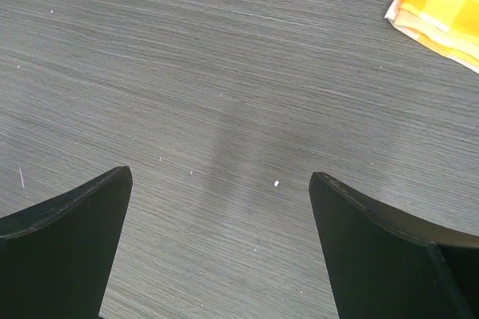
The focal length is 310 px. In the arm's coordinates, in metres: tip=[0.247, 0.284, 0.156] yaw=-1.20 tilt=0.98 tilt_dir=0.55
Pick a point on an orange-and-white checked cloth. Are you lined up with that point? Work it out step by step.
Orange-and-white checked cloth: at (433, 8)
Spot straight below the gripper: (261, 173)
Offset right in the picture ≈ 0.139 m
Offset up in the picture ≈ 0.132 m
Picture right, in the arm's axes = (cos(yaw), sin(yaw)) = (cos(-1.20), sin(-1.20)) = (0.362, -0.932)
Picture up, in the arm's axes = (-sin(yaw), cos(yaw)) = (0.932, 0.362)
Move = offset right * picture right + offset up * picture up = 0.139 * (0.362, -0.932) + 0.132 * (0.932, 0.362) = (0.173, -0.082) m
New position = tip + move = (0.247, 0.284) + (0.173, -0.082) = (0.420, 0.202) m
Length of the move = sqrt(0.173^2 + (-0.082)^2) = 0.191 m
Lined up (within 0.02 m)? 0.191 >= 0.02, so no
